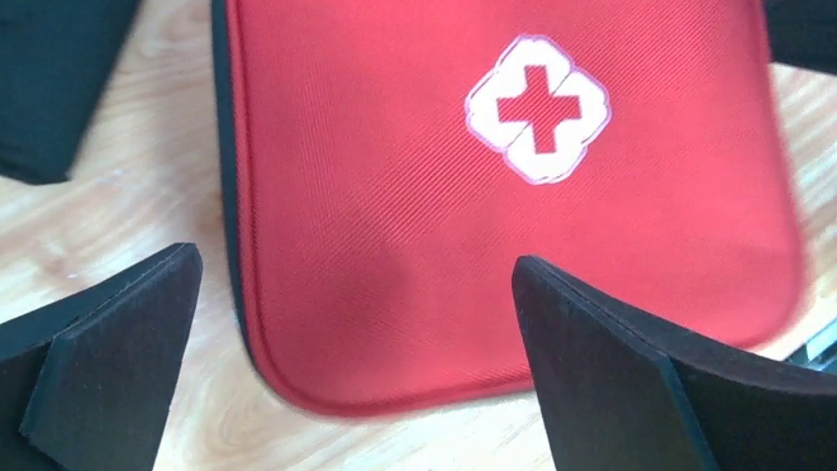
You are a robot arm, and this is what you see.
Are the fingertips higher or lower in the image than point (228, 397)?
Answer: Higher.
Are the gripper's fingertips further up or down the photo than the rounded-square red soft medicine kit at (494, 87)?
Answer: Down.
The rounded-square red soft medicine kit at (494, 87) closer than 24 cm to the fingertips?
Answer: Yes.
